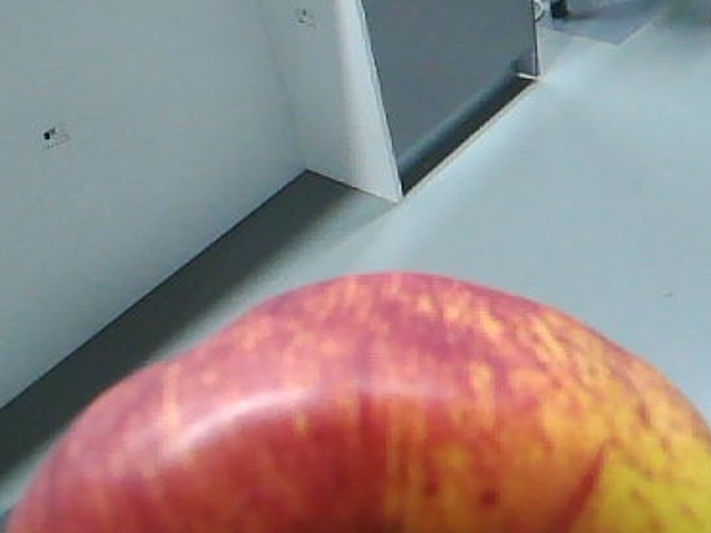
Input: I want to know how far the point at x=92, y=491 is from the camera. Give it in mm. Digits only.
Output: 76
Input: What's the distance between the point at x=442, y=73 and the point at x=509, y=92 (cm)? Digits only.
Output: 33.3
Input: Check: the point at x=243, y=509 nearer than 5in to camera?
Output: yes
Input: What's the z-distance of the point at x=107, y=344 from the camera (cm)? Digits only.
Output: 209.0
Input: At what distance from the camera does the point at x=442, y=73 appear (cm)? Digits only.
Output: 224.5
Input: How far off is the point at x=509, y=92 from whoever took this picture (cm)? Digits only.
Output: 250.8
